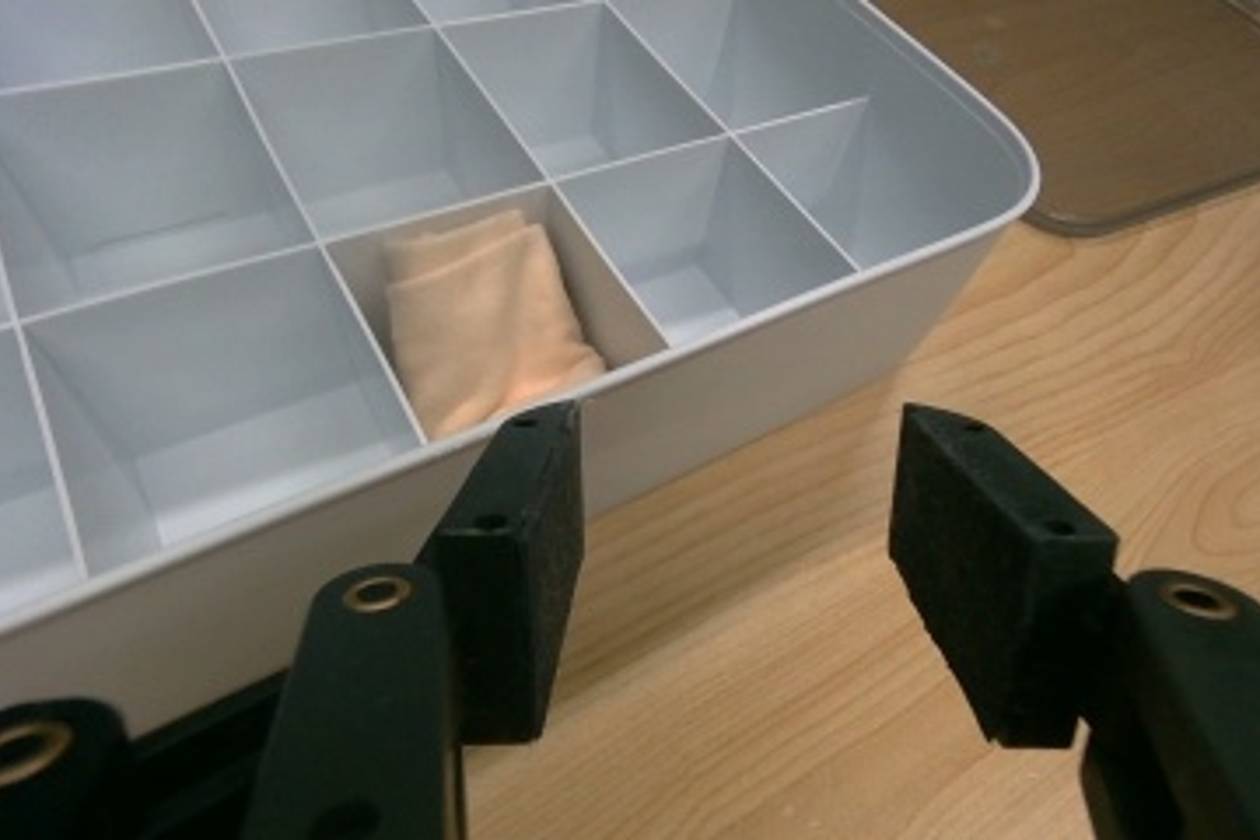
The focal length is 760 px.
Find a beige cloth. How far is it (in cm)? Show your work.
Pixel: (484, 327)
Edge pixels: (397, 350), (558, 284)
Apparent size = sqrt((558 - 397)^2 + (350 - 284)^2) = 174 px
Physical size ≈ 4.7 cm
Depth = focal length * physical size / apparent size = 760 * 4.7 / 174 = 20.5 cm
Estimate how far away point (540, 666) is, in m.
0.079
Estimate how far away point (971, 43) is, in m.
0.400
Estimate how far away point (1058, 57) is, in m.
0.408
